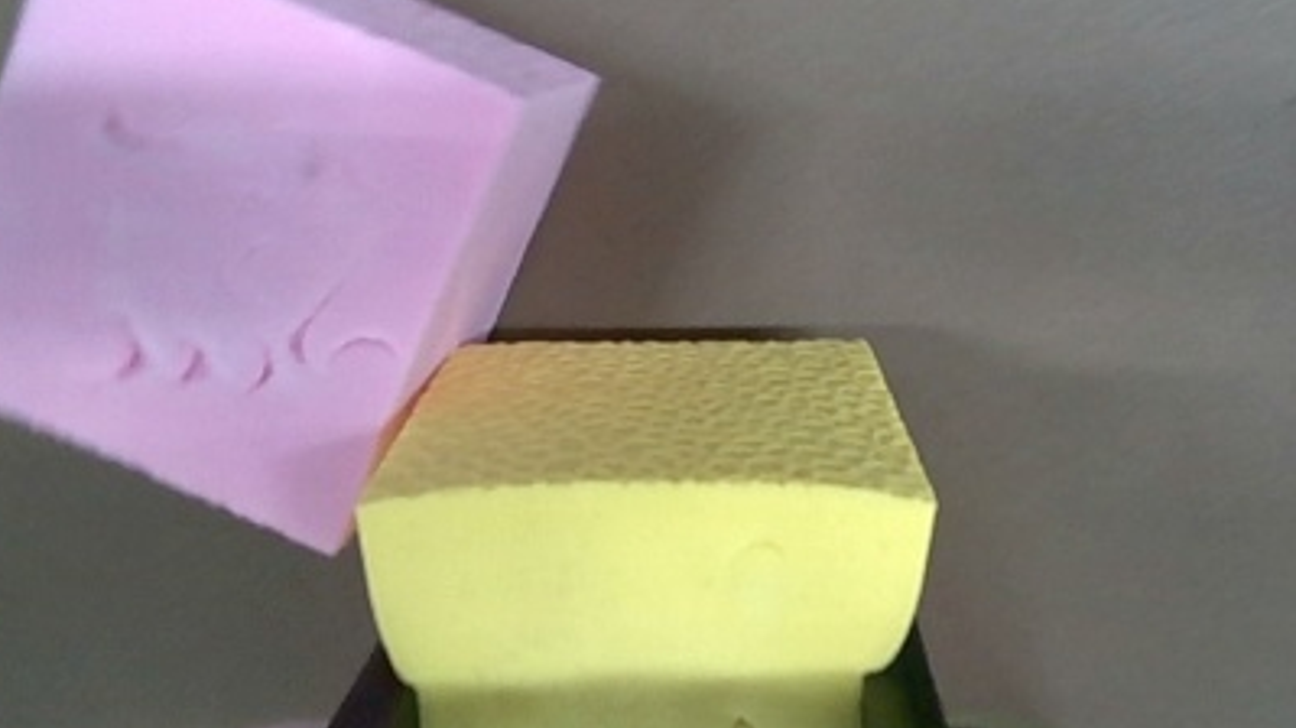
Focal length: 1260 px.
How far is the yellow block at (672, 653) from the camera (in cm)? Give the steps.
Actual size ≈ 5.3 cm
Opposite edges: (391, 653), (894, 653)
Size in the image = 894 - 391 = 503 px
Depth = focal length · actual size / size in the image = 1260 · 5.3 / 503 = 13.3 cm
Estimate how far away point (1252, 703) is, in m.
0.216
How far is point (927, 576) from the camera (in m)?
0.215
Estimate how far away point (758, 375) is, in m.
0.170
